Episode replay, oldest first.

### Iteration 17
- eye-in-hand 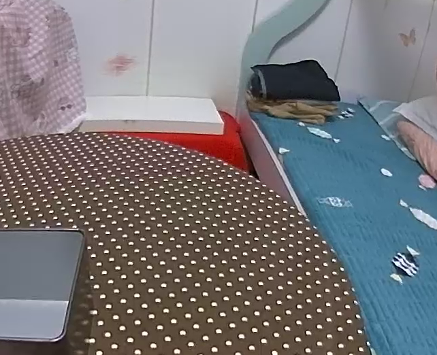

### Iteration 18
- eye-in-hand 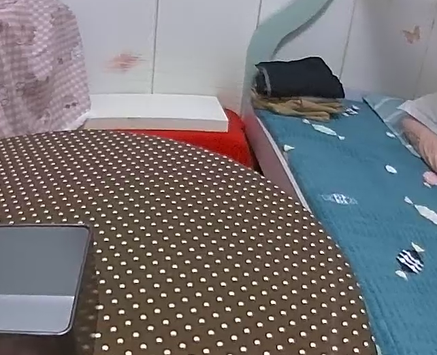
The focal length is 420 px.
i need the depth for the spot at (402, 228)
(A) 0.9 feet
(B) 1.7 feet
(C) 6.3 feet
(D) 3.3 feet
D

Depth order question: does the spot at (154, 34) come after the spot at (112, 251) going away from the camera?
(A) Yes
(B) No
A

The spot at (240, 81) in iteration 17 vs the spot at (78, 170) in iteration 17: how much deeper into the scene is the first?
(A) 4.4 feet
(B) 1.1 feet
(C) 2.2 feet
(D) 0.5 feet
A

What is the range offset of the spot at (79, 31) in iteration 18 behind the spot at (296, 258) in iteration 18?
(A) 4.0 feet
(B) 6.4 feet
A

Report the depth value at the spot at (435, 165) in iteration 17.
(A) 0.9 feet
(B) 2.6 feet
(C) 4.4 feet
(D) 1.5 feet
C

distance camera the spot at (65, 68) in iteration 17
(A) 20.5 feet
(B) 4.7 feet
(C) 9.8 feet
B

